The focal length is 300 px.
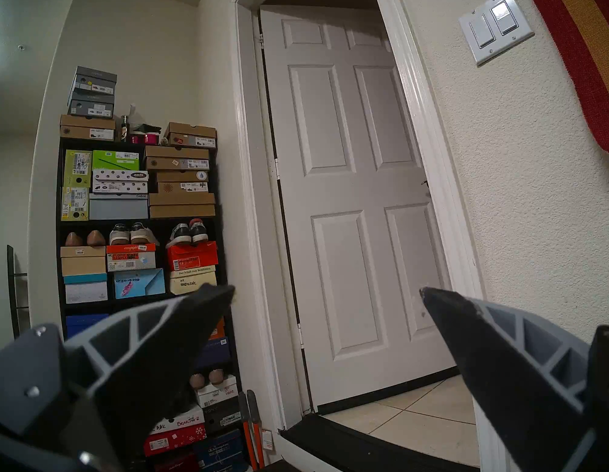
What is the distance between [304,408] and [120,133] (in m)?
1.519

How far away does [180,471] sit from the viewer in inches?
46.42

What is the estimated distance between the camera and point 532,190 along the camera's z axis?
42.3 cm

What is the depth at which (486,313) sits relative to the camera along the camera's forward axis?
0.080 meters

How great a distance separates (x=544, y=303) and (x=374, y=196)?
96.1cm

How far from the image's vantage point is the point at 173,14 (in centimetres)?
186.8

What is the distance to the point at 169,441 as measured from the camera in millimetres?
1170

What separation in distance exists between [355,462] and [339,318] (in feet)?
1.712

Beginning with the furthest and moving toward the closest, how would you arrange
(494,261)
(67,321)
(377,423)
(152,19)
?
(152,19)
(67,321)
(377,423)
(494,261)

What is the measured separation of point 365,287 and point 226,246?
71.2 centimetres

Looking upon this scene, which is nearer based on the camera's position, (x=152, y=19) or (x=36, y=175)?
(x=36, y=175)

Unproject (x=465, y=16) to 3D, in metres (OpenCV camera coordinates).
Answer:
(0.311, -0.427, 0.477)

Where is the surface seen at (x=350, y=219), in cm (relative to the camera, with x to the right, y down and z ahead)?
(20.3, -7.0, 130.0)

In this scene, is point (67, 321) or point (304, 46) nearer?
point (67, 321)

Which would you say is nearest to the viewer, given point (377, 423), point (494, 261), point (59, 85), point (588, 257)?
point (588, 257)

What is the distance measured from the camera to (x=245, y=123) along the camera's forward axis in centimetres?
129.7

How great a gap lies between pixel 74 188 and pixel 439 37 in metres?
1.441

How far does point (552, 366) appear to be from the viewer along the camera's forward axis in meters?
0.060

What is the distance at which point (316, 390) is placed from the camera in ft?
3.873

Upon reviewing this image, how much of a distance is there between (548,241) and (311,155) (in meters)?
1.058

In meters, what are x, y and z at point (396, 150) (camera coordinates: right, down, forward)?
(0.450, -0.416, 1.384)

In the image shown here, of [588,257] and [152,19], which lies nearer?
[588,257]

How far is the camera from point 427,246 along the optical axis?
1.321 meters
